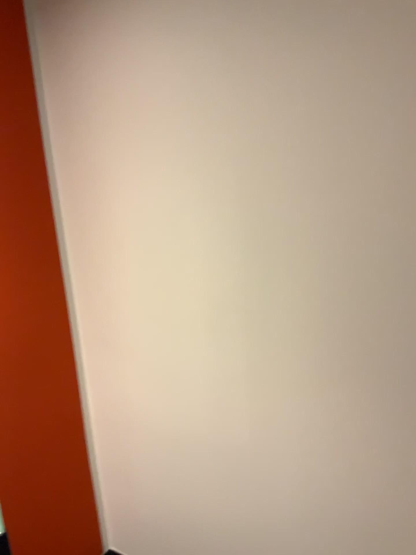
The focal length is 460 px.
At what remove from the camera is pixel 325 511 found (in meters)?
1.21

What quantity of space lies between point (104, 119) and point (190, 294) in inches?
22.7

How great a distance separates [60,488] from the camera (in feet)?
5.14

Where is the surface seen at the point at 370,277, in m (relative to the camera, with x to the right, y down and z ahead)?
(0.37, 0.01, 1.03)

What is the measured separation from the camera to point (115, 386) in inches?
60.7

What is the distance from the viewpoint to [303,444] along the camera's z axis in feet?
3.94

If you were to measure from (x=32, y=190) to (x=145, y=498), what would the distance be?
1093 millimetres

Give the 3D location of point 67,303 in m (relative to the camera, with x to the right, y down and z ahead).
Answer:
(-0.48, 0.11, 1.58)

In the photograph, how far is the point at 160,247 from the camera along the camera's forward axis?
1.33 meters

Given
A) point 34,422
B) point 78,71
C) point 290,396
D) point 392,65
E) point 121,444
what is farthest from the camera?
point 121,444

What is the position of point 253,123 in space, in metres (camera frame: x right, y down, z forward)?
(0.11, -0.36, 1.11)

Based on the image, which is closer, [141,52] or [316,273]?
[316,273]

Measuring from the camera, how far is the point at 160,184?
1289mm

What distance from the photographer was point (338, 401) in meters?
1.13

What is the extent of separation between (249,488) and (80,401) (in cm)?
67

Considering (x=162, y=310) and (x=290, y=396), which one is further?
(x=162, y=310)

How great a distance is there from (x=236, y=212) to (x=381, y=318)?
44cm

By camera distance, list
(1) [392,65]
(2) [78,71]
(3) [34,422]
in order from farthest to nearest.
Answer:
1. (3) [34,422]
2. (2) [78,71]
3. (1) [392,65]

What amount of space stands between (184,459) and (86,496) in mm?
487

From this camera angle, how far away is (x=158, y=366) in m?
1.42

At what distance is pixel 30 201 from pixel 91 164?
23cm

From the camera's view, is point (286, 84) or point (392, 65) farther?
point (286, 84)

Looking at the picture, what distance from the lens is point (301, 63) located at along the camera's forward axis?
3.35 ft
